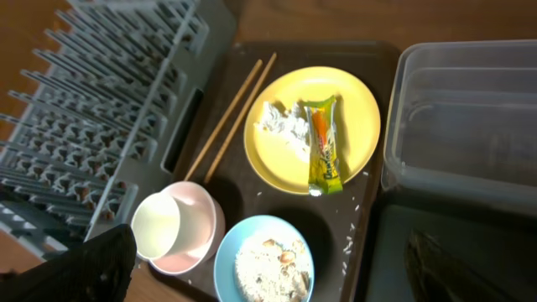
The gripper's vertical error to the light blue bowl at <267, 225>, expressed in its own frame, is 15.5 centimetres down.
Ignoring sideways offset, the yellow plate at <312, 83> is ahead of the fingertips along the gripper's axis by 33.2 centimetres.
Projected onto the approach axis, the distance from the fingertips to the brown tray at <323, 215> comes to 20.4 centimetres.
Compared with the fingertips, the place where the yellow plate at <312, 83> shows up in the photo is higher.
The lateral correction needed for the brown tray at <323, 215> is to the right.
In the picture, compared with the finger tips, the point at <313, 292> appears lower.
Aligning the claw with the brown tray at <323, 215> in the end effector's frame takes 7.0 centimetres right and 14.4 centimetres down.
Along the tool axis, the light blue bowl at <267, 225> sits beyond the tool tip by 19.7 centimetres.
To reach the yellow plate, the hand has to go right.
